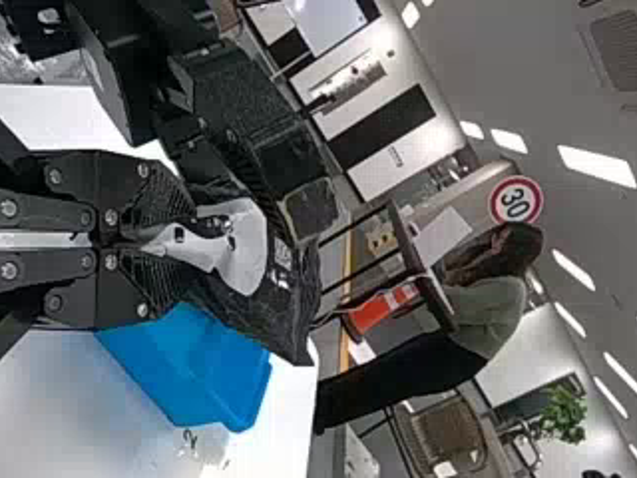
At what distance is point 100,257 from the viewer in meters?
0.148

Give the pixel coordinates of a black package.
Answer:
[279,319]

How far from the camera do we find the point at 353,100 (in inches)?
270.98

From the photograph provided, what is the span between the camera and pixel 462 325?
1922mm

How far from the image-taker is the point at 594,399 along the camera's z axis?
269.61 inches

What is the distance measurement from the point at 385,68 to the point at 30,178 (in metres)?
7.245

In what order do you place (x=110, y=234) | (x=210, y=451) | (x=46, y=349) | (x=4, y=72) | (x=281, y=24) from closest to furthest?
1. (x=110, y=234)
2. (x=46, y=349)
3. (x=210, y=451)
4. (x=4, y=72)
5. (x=281, y=24)

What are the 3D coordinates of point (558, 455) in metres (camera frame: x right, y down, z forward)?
(3.680, 3.320, 6.485)

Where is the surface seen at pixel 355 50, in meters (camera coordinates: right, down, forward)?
(0.576, -2.942, 6.703)

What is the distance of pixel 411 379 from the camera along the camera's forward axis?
2.006 meters

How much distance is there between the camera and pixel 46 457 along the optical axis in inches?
12.19

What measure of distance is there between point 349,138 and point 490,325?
17.908ft

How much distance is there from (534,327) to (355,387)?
6.002 metres

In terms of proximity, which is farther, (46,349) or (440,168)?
(440,168)

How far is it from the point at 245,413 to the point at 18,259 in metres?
0.357

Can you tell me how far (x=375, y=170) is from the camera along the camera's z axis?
23.134 feet

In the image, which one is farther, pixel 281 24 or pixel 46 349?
pixel 281 24

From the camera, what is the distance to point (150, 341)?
378mm
